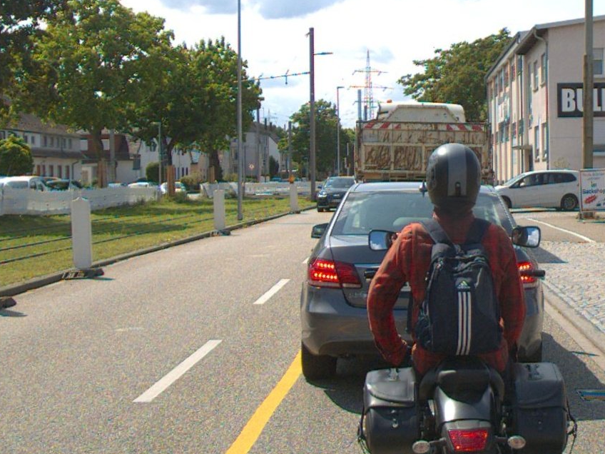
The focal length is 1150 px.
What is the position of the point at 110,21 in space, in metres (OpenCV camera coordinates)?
(-9.54, -9.86, 59.14)

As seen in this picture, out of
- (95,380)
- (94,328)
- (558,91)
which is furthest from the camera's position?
(558,91)

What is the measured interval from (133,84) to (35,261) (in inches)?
1470

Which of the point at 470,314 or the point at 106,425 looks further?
the point at 106,425

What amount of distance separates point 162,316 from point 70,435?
20.0 feet

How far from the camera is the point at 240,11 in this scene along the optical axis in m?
42.0

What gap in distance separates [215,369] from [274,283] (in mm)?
7204

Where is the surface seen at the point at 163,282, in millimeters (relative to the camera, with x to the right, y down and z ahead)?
(-2026, 775, 17421)

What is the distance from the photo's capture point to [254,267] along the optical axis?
19.4 meters

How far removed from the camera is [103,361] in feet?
33.4

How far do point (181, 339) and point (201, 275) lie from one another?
271 inches

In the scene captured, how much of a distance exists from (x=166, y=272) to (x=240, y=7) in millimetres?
23831

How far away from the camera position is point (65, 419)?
7629mm

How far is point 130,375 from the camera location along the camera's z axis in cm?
940

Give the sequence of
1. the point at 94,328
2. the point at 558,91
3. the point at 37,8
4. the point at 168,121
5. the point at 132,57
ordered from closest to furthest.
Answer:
the point at 94,328 → the point at 37,8 → the point at 558,91 → the point at 132,57 → the point at 168,121

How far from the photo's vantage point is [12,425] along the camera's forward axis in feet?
24.8

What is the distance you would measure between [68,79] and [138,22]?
440 cm

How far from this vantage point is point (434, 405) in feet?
15.0

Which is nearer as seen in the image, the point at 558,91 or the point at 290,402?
the point at 290,402

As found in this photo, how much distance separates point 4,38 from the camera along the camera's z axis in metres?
43.0

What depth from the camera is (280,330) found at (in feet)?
38.3

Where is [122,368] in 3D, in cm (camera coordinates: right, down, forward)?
(-144, 109, 965)

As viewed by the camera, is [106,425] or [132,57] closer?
[106,425]
